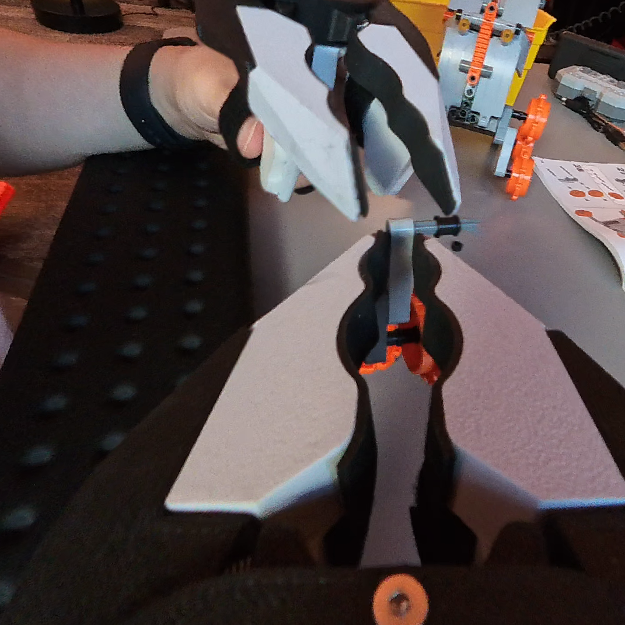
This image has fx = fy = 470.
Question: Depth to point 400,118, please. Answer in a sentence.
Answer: Its depth is about 17.5 centimeters.

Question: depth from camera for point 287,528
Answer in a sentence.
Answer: Its depth is about 6.5 centimeters.

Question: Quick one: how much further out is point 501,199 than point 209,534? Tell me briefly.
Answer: Roughly 29.2 centimeters.

